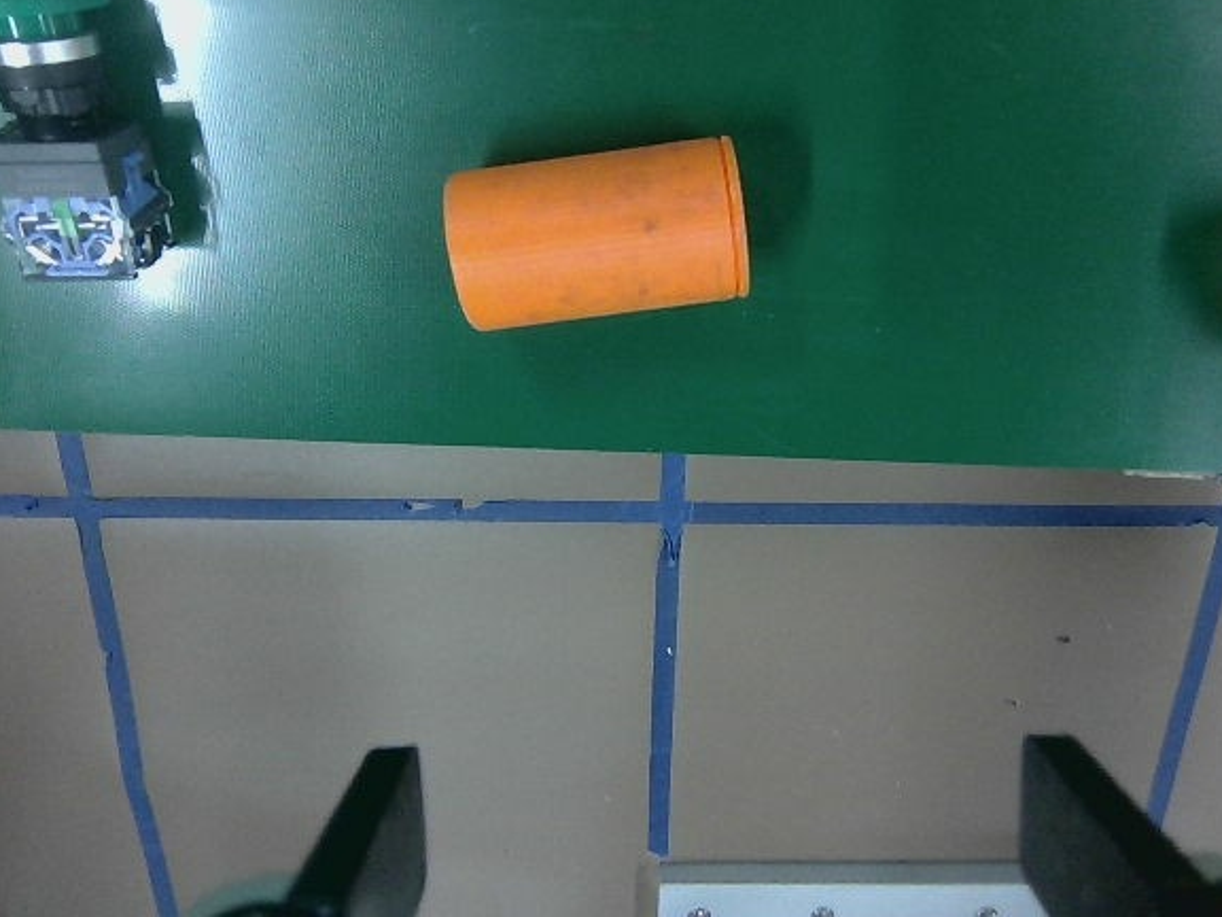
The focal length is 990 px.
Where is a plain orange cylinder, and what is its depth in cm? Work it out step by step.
Location: (618, 232)
Endpoints: (448, 254), (742, 215)
Apparent size = √((742 − 448)² + (254 − 215)²) = 297 px
Real size ≈ 7.9 cm
Depth = focal length × real size / apparent size = 990 × 7.9 / 297 = 26.3 cm
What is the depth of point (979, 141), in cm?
29.2
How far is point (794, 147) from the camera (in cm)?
29.3
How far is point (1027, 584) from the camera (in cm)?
42.7
